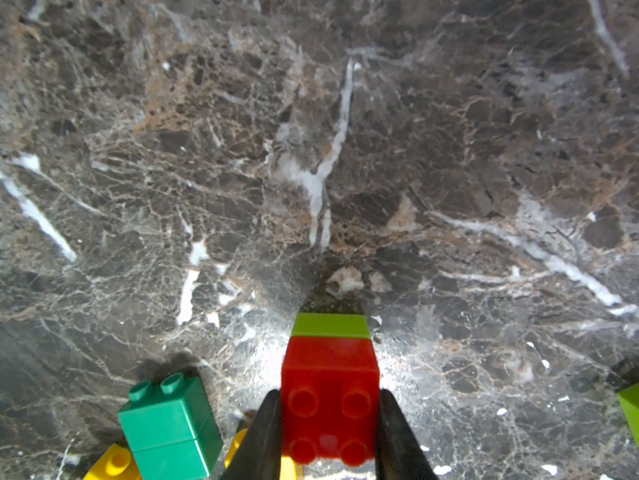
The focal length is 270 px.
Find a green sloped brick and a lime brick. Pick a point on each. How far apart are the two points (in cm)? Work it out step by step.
Green sloped brick: pixel (163, 415), depth ≈ 11.8 cm
Lime brick: pixel (312, 324), depth ≈ 11.3 cm
Gap in the image plane ≈ 7.6 cm
Depth gap = 11.8 - 11.3 = 0.5 cm
Distance = sqrt(gap in the image plane^2 + depth gap^2) = sqrt(7.6^2 + 0.5^2) = 7.6 cm
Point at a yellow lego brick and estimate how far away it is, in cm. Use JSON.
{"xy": [116, 465], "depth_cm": 12.9}
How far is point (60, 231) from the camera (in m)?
0.121
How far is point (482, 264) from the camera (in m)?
0.119
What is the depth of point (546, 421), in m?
0.131
